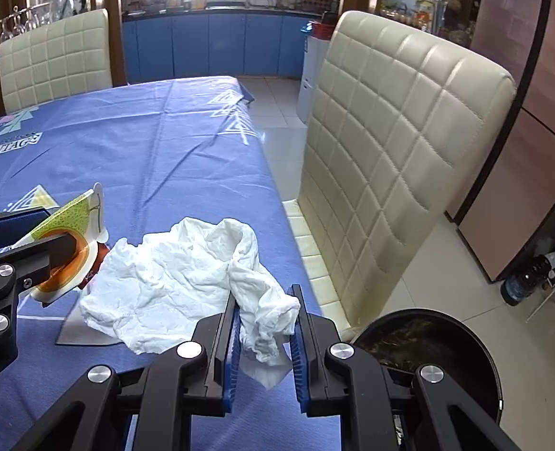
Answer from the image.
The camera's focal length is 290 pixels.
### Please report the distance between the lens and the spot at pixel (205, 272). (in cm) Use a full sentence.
Seen from the camera, the spot at pixel (205, 272) lies at a depth of 12.7 cm.

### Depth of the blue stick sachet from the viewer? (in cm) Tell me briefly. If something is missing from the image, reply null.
null

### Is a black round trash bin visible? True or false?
true

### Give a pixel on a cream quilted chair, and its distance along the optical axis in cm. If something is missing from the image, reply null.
(390, 168), 38.3 cm

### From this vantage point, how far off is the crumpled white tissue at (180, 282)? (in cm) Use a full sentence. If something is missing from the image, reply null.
The image puts the crumpled white tissue at (180, 282) at a depth of 12.4 cm.

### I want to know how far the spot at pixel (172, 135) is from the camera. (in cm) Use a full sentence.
The spot at pixel (172, 135) is at a depth of 39.2 cm.

